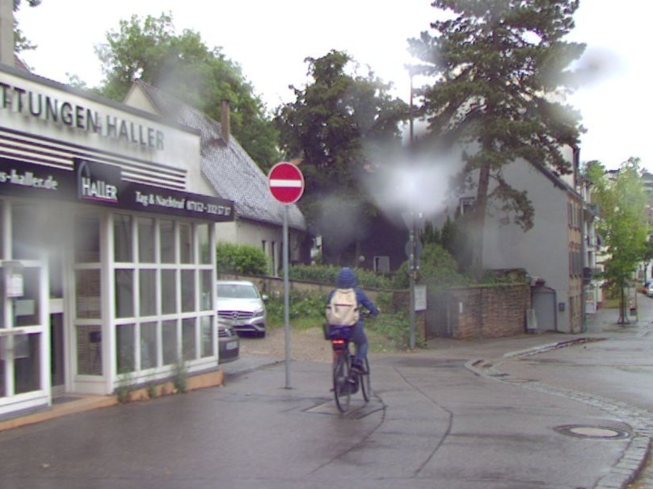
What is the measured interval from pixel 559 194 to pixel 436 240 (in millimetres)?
7983

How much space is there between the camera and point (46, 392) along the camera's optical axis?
924 cm

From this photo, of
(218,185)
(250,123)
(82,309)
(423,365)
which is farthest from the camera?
(250,123)

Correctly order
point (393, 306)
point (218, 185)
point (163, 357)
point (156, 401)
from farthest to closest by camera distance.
point (218, 185), point (393, 306), point (163, 357), point (156, 401)

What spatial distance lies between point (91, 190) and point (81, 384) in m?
2.46

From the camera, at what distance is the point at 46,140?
9.15m

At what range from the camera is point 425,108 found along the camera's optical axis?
33.5 meters

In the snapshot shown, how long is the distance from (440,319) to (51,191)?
2420 centimetres

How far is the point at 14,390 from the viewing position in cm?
816

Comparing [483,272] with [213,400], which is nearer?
[213,400]

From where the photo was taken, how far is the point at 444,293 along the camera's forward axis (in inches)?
1208

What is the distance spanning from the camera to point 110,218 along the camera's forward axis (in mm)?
10788

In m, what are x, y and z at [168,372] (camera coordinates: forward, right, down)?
(10.56, -2.12, 1.65)

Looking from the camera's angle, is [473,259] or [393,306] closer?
[393,306]

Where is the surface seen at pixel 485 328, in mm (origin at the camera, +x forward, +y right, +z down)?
(32144, 6151, 3210)

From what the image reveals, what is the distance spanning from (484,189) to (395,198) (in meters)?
9.05

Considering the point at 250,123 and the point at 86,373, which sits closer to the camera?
the point at 86,373

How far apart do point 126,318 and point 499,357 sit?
1273 centimetres

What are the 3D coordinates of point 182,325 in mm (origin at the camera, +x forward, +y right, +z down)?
(10921, -2007, 1084)

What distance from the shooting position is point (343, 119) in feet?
121

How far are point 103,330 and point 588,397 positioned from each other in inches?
259

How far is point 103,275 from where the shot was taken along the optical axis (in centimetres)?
944

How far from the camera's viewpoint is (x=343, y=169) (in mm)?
36919
